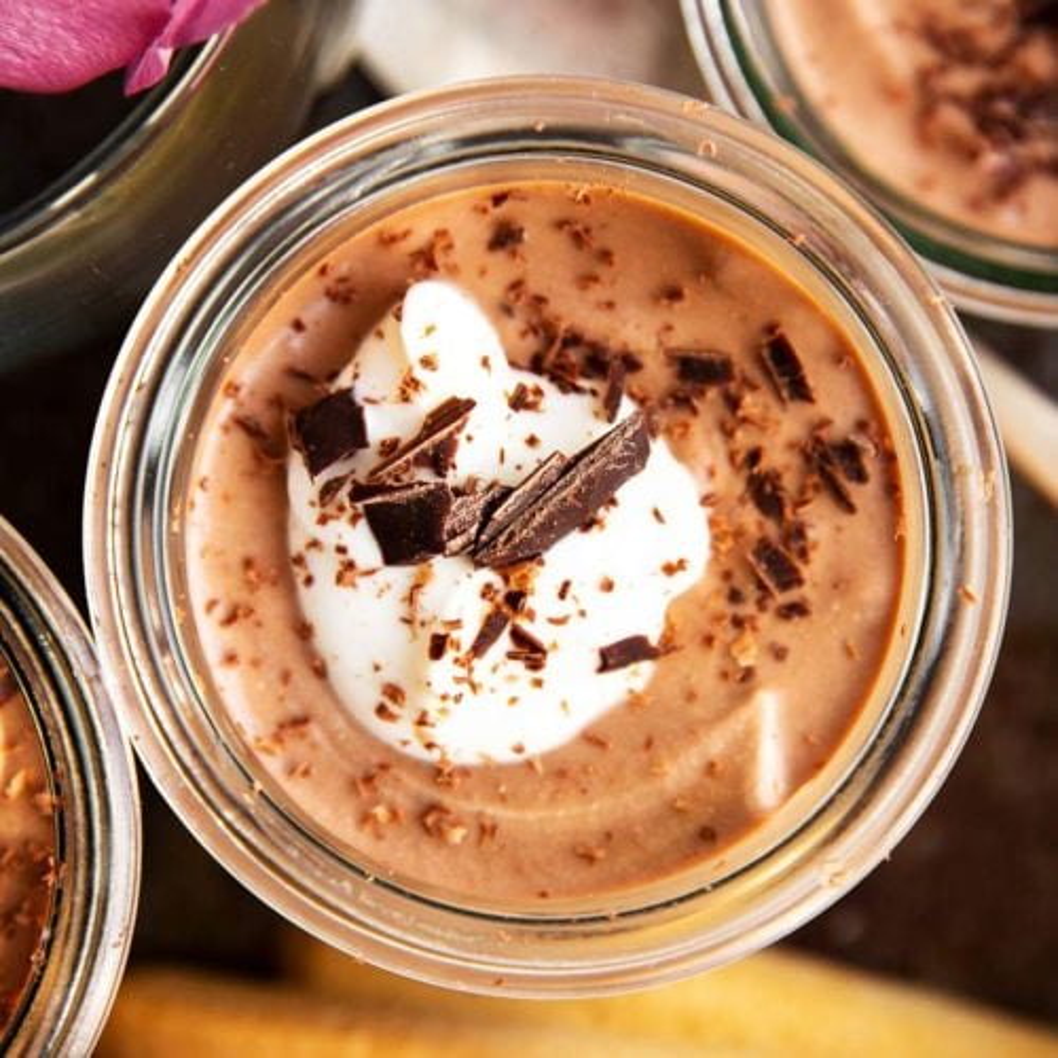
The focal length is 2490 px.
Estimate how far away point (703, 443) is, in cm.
22.9
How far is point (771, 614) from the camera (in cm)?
23.1
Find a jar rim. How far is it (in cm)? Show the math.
Pixel: (142, 553)
Edge pixels: (92, 585), (993, 426)
Span in the image = √((993 - 92)² + (585 - 426)²) = 915 px
Physical span ≈ 8.6 cm
Distance from the camera = focal length × physical span / span in the image = 2490 × 8.6 / 915 = 23.4 cm
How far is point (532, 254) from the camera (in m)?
0.229
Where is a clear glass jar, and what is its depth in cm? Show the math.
Pixel: (758, 219)
Edge pixels: (142, 314), (961, 739)
Span in the image = √((961 - 142)² + (739 - 314)²) = 923 px
Physical span ≈ 8.7 cm
Distance from the camera = focal length × physical span / span in the image = 2490 × 8.7 / 923 = 23.5 cm
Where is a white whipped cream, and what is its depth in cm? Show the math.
Pixel: (458, 591)
Edge pixels: (441, 282), (517, 756)
Span in the image = √((517 - 441)² + (756 - 282)²) = 480 px
Physical span ≈ 4.3 cm
Distance from the camera = focal length × physical span / span in the image = 2490 × 4.3 / 480 = 22.3 cm
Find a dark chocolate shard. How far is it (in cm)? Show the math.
Pixel: (570, 496)
Edge pixels: (475, 563), (648, 430)
Span in the image = √((648 - 475)² + (563 - 430)²) = 218 px
Physical span ≈ 1.9 cm
Distance from the camera = focal length × physical span / span in the image = 2490 × 1.9 / 218 = 21.7 cm
